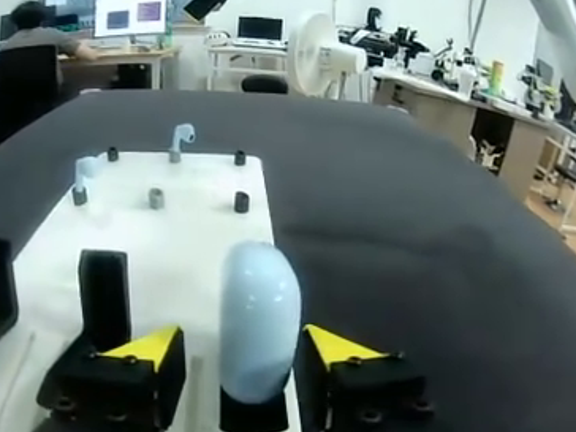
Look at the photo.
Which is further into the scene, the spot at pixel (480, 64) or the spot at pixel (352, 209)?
spot at pixel (480, 64)
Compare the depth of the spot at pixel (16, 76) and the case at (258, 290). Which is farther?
spot at pixel (16, 76)
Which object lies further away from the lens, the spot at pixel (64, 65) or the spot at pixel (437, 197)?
spot at pixel (64, 65)
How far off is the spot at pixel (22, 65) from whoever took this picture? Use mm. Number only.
1059
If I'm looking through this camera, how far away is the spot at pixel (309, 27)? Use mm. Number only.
1052
